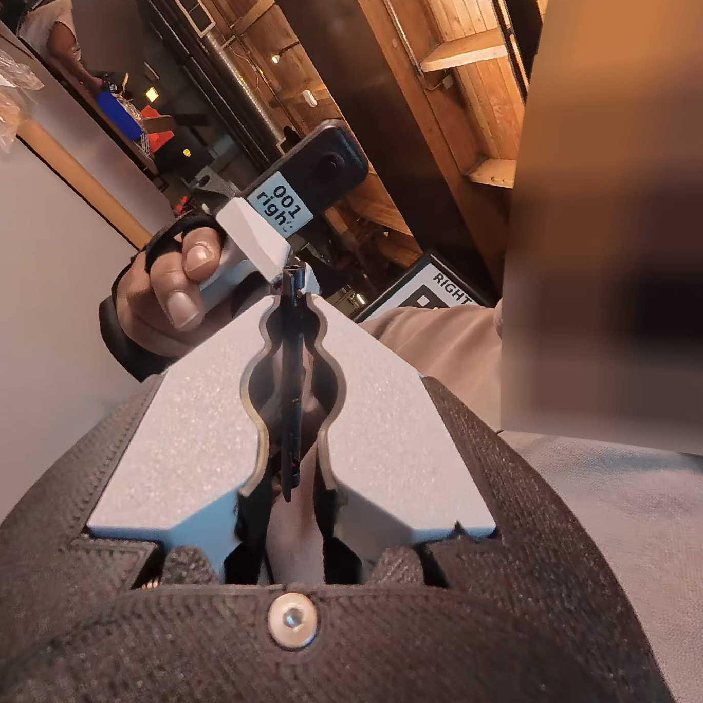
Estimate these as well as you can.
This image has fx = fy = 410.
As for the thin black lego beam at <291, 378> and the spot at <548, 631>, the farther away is the thin black lego beam at <291, 378>.
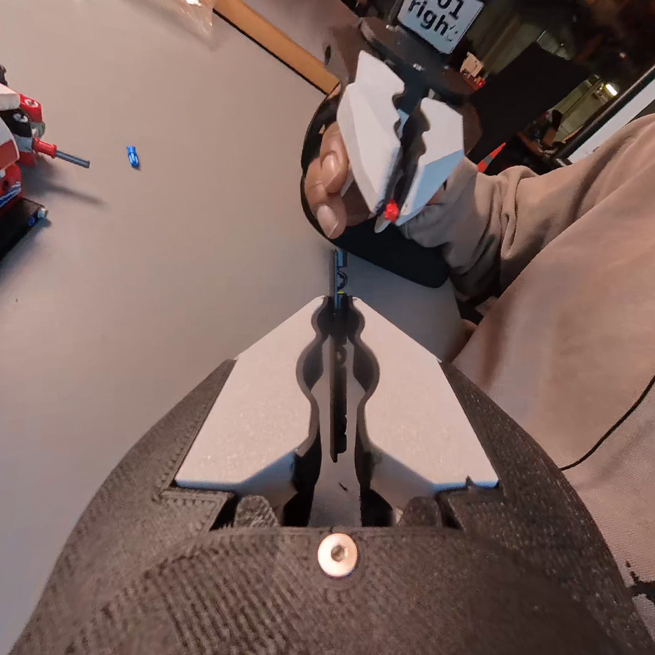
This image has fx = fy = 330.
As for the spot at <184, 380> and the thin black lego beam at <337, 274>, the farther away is the spot at <184, 380>.
